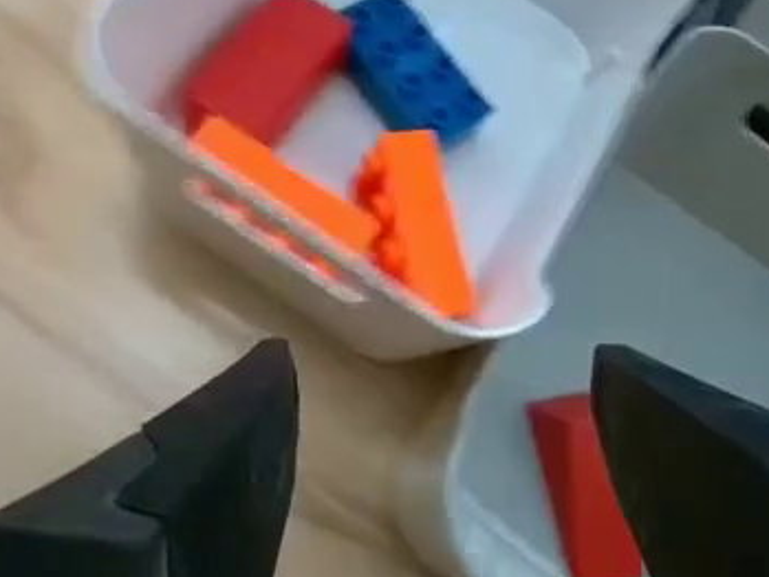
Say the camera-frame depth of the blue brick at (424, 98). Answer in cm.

Approximately 27.1 cm

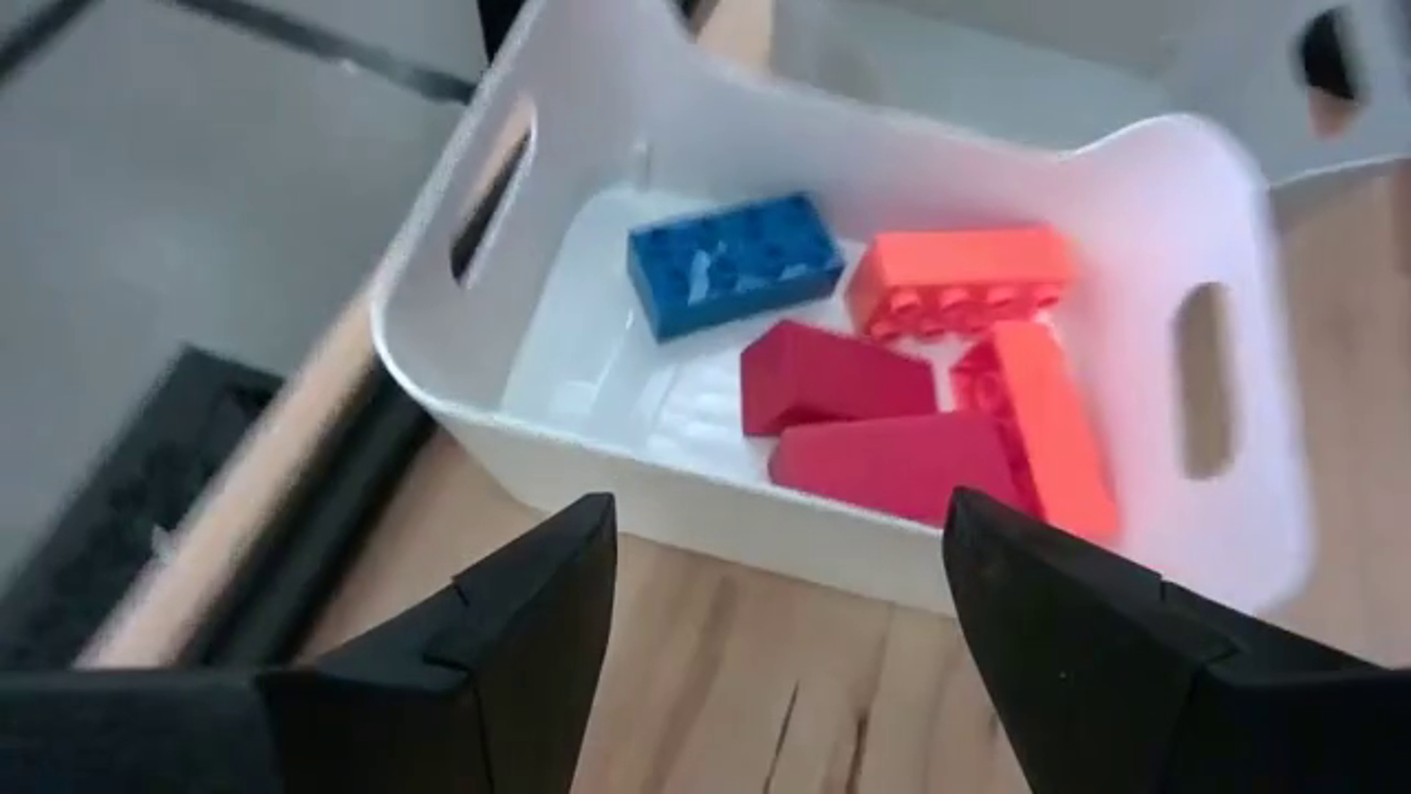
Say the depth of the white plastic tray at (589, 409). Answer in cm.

Approximately 22.2 cm

